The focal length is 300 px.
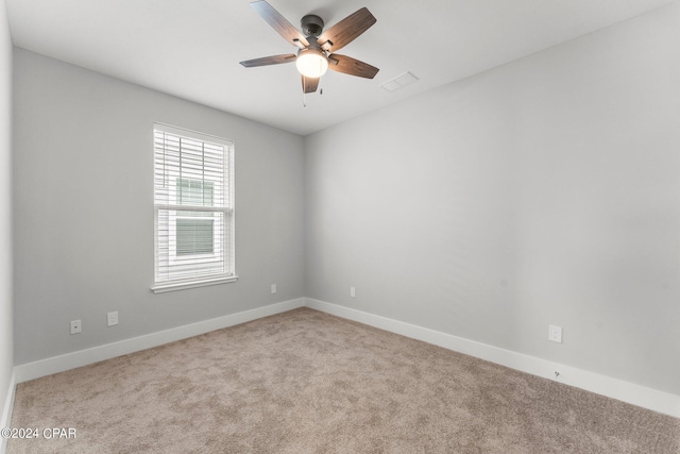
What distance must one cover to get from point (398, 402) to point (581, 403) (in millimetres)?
1229

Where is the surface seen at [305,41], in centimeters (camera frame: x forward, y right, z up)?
(196, -23, 122)

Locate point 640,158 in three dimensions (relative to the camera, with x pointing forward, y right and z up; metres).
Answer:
(2.00, 2.02, 0.46)

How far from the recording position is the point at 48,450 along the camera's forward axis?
1.60 m

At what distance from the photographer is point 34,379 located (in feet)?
7.61

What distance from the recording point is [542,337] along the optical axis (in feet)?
7.81

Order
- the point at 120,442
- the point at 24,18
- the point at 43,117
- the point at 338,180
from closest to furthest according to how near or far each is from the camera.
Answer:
the point at 120,442, the point at 24,18, the point at 43,117, the point at 338,180

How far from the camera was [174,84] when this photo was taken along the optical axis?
290cm

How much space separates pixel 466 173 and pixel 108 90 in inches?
134

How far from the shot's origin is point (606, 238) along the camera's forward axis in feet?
6.96

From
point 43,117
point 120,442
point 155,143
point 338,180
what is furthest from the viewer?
point 338,180

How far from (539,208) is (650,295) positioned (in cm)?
86

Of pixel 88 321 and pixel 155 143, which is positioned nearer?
pixel 88 321

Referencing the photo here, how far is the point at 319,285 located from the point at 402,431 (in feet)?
8.71

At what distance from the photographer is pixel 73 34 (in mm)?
2180

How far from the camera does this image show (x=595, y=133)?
2.16 m

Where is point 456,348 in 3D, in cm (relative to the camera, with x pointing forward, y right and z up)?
(287, 112, -117)

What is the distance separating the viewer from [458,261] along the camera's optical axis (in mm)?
2873

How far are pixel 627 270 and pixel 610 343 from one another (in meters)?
0.53

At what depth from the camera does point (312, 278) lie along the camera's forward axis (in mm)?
4387

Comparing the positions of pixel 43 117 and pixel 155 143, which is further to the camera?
pixel 155 143

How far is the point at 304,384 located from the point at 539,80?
304 centimetres
